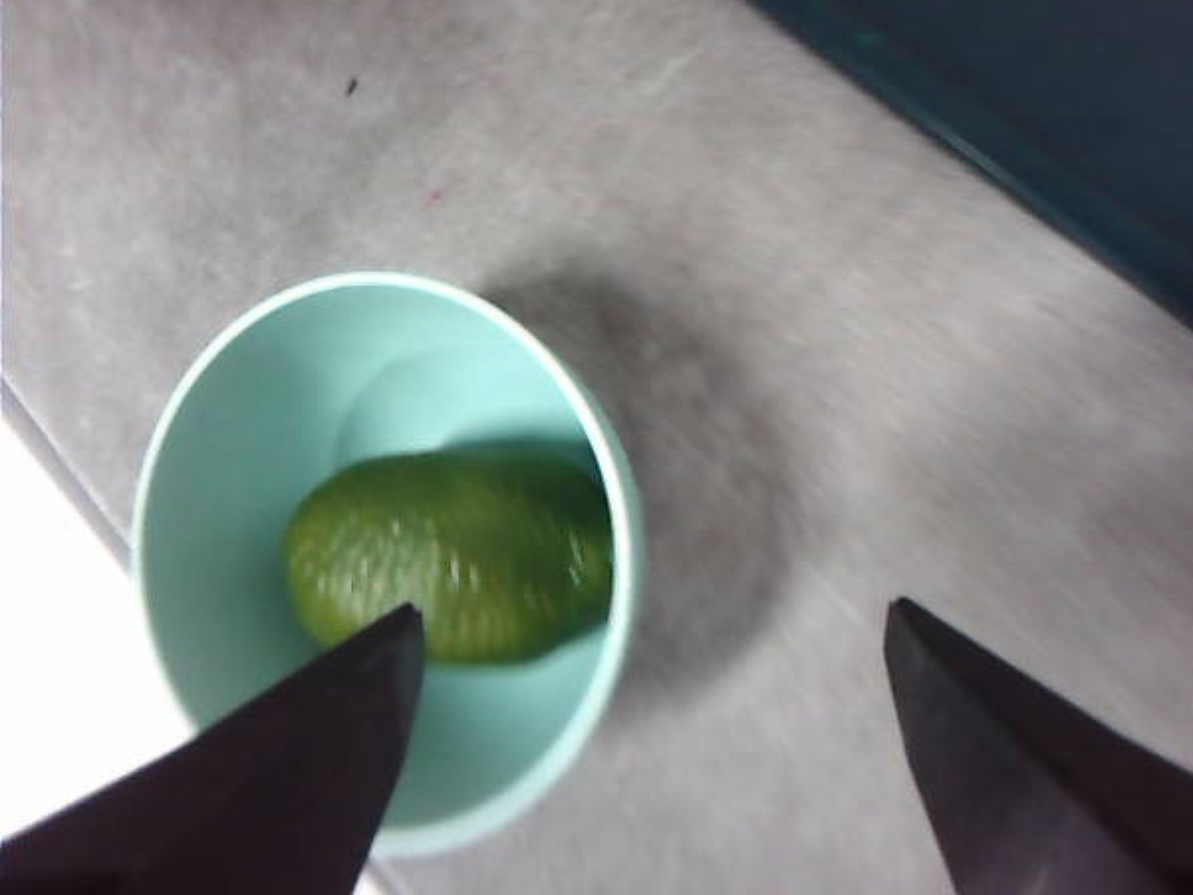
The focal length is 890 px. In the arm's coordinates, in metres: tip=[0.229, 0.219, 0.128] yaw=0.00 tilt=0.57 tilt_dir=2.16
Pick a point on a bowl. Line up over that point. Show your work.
Bowl: pixel (241, 389)
Going straight down, the gripper lands at: (790, 575)
Offset right in the image ≈ -0.122 m
Offset up in the image ≈ 0.043 m
Image right, in the arm's axes = (cos(yaw), sin(yaw)) = (cos(0.00), sin(0.00)) = (1.000, 0.000)
Image up, in the arm's axes = (-sin(yaw), cos(yaw)) = (0.000, 1.000)
Move = offset right × image right + offset up × image up = -0.122 × (1.000, 0.000) + 0.043 × (0.000, 1.000) = (-0.122, 0.043) m
New position = tip + move = (0.229, 0.219) + (-0.122, 0.043) = (0.107, 0.262) m
Length of the move = √((-0.122)² + 0.043²) = 0.129 m
Lined up before moving (within 0.02 m)? 0.129 ≥ 0.02, so no
